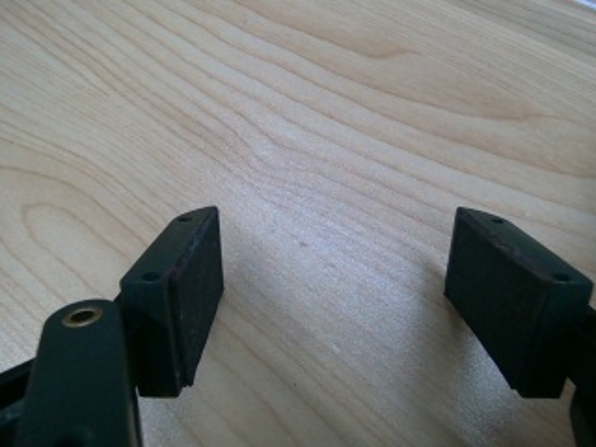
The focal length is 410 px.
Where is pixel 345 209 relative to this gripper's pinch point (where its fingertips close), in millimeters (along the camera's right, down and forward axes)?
(4, -11, 6)

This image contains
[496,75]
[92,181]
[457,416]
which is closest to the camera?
[457,416]

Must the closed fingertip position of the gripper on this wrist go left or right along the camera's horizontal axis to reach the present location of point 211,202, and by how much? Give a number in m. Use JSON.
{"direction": "left", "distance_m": 0.036}

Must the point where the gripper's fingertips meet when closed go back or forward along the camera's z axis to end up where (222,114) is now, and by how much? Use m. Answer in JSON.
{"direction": "forward", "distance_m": 0.025}

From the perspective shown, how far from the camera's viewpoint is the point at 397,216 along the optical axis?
0.117 m

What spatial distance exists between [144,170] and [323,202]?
0.185 feet

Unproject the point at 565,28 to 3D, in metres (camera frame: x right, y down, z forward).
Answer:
(0.105, -0.077, 0.157)

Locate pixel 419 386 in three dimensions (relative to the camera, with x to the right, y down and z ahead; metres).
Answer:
(0.029, 0.039, 0.095)

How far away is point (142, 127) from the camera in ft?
0.441

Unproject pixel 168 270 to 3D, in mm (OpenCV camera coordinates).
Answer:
(-21, 8, 66)

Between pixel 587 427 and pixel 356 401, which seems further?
pixel 356 401

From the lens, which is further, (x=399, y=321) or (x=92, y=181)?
(x=92, y=181)

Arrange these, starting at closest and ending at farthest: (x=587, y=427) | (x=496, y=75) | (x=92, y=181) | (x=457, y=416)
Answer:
1. (x=587, y=427)
2. (x=457, y=416)
3. (x=92, y=181)
4. (x=496, y=75)

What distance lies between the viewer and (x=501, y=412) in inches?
3.63

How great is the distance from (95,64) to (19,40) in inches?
1.40

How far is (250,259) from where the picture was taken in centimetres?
11.1

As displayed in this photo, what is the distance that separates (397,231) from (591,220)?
57 millimetres

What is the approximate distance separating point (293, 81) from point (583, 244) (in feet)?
0.344

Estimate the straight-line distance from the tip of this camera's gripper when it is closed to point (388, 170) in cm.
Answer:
3.2

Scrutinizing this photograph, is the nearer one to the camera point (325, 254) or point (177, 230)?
point (177, 230)

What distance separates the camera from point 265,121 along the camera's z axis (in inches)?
5.32

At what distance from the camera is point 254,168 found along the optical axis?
126 mm

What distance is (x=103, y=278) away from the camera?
109 mm

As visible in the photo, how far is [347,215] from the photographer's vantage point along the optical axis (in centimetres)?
11.8

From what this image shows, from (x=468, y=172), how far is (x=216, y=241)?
8.1 cm

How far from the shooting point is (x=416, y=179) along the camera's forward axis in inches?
4.85

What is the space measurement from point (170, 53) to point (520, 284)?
0.141 m
